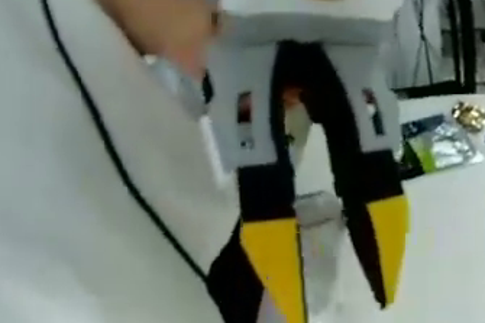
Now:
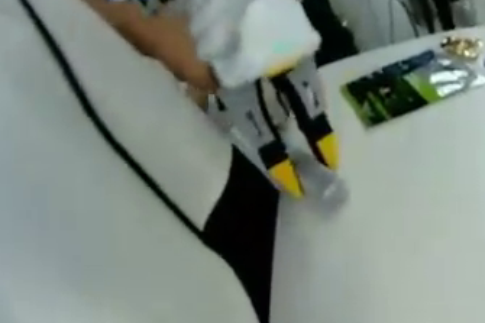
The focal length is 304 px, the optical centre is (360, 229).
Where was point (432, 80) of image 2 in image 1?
[433, 149]
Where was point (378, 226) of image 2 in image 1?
[357, 281]
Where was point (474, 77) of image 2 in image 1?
[472, 153]
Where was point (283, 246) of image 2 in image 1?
hidden
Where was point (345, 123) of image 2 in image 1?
hidden
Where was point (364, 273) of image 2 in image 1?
[338, 318]
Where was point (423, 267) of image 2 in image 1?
out of view
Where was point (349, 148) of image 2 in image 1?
hidden
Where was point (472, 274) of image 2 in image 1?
out of view
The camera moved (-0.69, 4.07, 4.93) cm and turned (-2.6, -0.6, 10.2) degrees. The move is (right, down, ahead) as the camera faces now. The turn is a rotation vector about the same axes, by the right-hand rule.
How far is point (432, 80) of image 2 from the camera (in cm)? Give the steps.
Match in image 1: (433, 149)
Lens distortion: too large to triangulate
Estimated depth: about 33.8 cm
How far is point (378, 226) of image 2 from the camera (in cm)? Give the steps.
Match in image 1: (357, 281)
Lens distortion: small
Without the rotation = (357, 281) rotated by (2.6, 0.6, -10.2) degrees = (368, 266)
Disparity in y = 266 - 226 = 40 px
Pixels from centre = 266 - 229 = 37 px
Depth = (focal length * move down - pixels from centre * move ahead) / disparity = (304 * 4.07 - 37 * 4.93) / 40 = (1237.28 - 182.41) / 40 = 1054.87 / 40 = 26.4 cm
